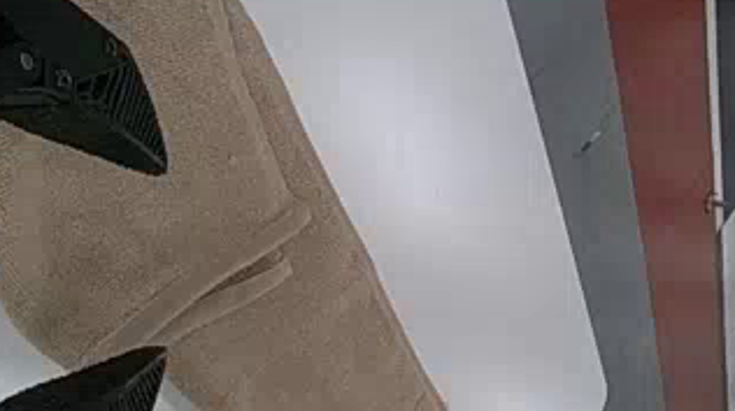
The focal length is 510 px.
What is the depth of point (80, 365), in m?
0.282
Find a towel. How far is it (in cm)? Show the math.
Position in the image: (203, 261)
Endpoints: (40, 350), (337, 200)
Apparent size = sqrt((337 - 40)**2 + (350 - 200)**2) = 333 px
Actual size ~ 20.6 cm
Distance from the camera = focal length * actual size / apparent size = 510 * 20.6 / 333 = 31.5 cm
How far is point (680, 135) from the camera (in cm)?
243.0
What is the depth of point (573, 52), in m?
1.835
